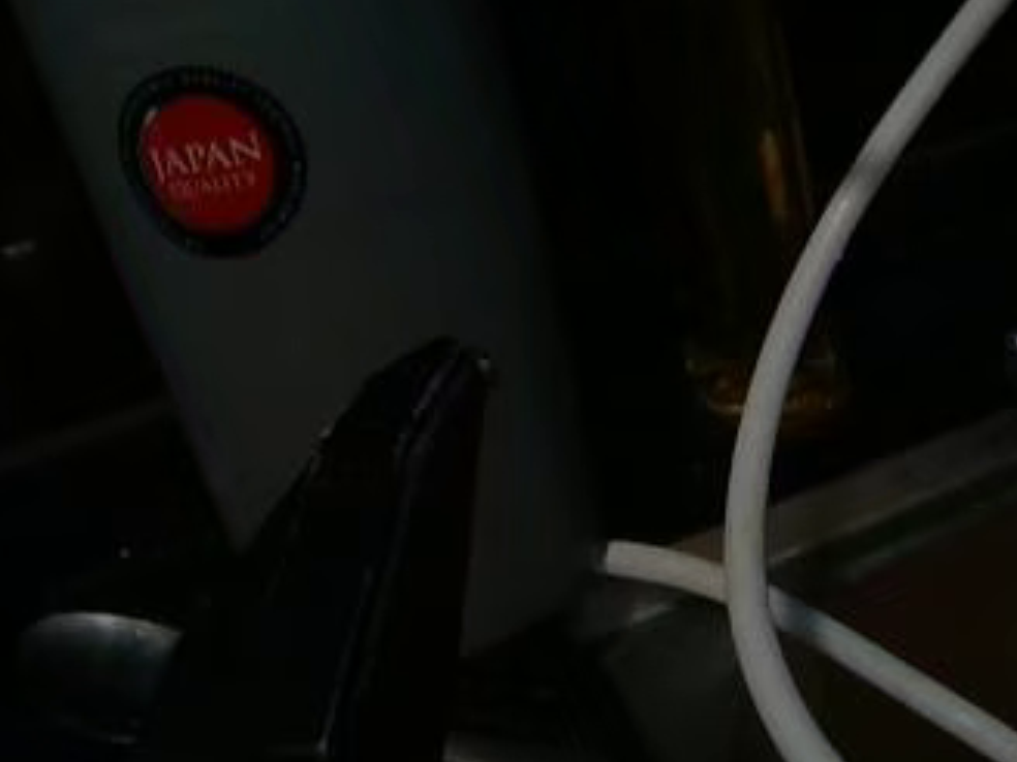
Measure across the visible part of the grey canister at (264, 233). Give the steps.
True span ≈ 10.5 cm
Endpoints: (128, 288), (516, 132)
Span in the image = √((516 − 128)² + (288 − 132)²) = 418 px
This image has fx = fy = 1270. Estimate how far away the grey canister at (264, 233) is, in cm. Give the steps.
Depth = focal length × true span ÷ span in the image = 1270 × 10.5 ÷ 418 = 31.9 cm
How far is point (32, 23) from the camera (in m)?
0.291
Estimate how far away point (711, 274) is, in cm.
43.5
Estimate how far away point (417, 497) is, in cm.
8.4
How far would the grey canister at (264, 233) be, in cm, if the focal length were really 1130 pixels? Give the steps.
Depth = focal length × true span ÷ span in the image = 1130 × 10.5 ÷ 418 = 28.4 cm
